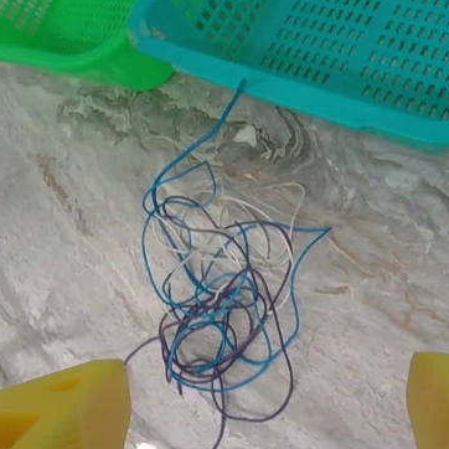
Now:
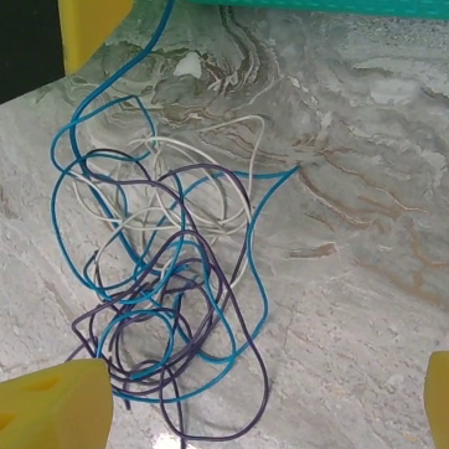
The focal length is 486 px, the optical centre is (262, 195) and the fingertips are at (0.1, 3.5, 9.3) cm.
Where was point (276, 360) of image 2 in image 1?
[299, 367]
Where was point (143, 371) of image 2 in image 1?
[197, 367]
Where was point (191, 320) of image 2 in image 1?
[237, 332]
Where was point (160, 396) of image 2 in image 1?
[211, 385]
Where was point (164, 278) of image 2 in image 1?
[218, 298]
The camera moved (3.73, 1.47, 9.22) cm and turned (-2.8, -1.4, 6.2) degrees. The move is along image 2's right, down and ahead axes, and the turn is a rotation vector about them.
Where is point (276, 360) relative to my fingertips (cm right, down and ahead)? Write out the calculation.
Same point in image 1: (299, 367)
Lens distortion: small
With the camera's turn undone = (299, 367) rotated by (2.8, 1.4, -6.2) degrees = (327, 336)
Shift in x = 327 − 276 = 51 px
Pixels from centre = 327 − 262 = 65 px
Depth = (focal length × move right − pixels from centre × move ahead) / shift = (486 × 3.73 − 65 × 9.22) / 51 = (1812.78 − 599.3) / 51 = 1213.48 / 51 = 23.8 cm
Right of the camera = (x − centre x) × depth / focal length = (276 − 262) × 23.8 / 486 = 0.7 cm
Down from the camera = (y − centre y) × depth / focal length = (360 − 195) × 23.8 / 486 = 8.1 cm
Offset = (right, down, depth) − fingertips = (0.7, 8.1, 23.8) − (0.1, 3.5, 9.3) = (0.6, 4.6, 14.5) cm
Would the fingertips close on that exact spot? no
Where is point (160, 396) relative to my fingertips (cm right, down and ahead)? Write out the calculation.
Same point in image 1: (211, 385)
Lens distortion: small
With the camera's turn undone = (211, 385) rotated by (2.8, 1.4, -6.2) degrees = (243, 361)
Shift in x = 243 − 160 = 83 px
Pixels from centre = 243 − 262 = -19 px
Depth = (focal length × move right − pixels from centre × move ahead) / shift = (486 × 3.73 − (-19) × 9.22) / 83 = (1812.78 − (-175.18)) / 83 = 1987.96 / 83 = 24.0 cm
Right of the camera = (x − centre x) × depth / focal length = (160 − 262) × 24.0 / 486 = -5.0 cm
Down from the camera = (y − centre y) × depth / focal length = (396 − 195) × 24.0 / 486 = 9.9 cm
Offset = (right, down, depth) − fingertips = (-5.0, 9.9, 24.0) − (0.1, 3.5, 9.3) = (-5.1, 6.4, 14.7) cm
Would the fingertips close on that exact spot? no
